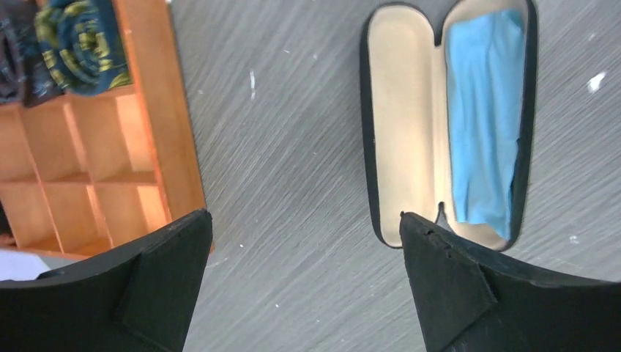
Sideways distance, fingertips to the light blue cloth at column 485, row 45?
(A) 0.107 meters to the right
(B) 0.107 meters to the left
A
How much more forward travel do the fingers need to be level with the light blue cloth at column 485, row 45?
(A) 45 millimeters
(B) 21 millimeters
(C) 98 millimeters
C
